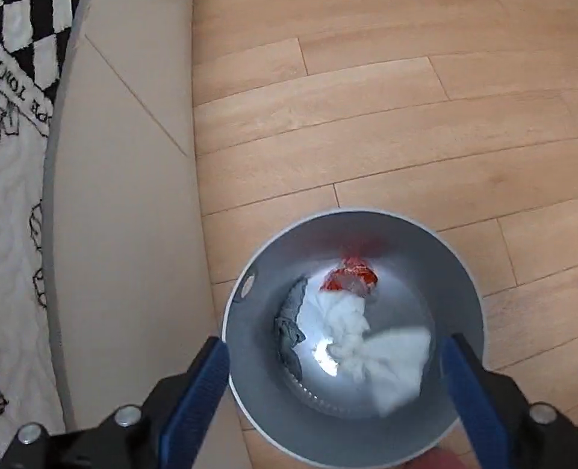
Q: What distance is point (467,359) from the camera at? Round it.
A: About 9cm from the camera.
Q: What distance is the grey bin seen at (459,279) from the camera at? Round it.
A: About 30cm from the camera.
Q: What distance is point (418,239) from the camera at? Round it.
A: About 32cm from the camera.
